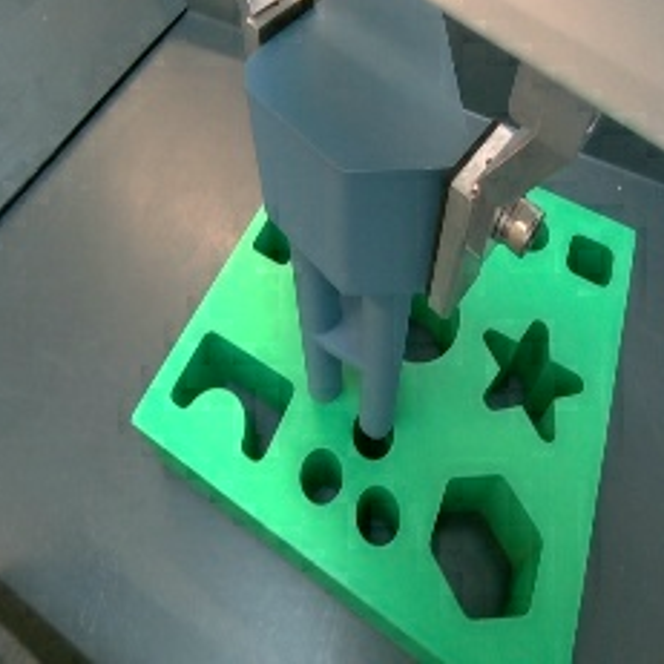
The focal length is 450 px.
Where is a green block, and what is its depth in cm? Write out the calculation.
Pixel: (469, 538)
Endpoints: (156, 378), (605, 444)
Apparent span = √((605 − 156)² + (444 − 378)²) = 454 px
True span ≈ 24.2 cm
Distance from the camera = focal length × true span / apparent span = 450 × 24.2 / 454 = 24.0 cm
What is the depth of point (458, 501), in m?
0.25
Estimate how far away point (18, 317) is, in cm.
32.8
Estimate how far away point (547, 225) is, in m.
0.29
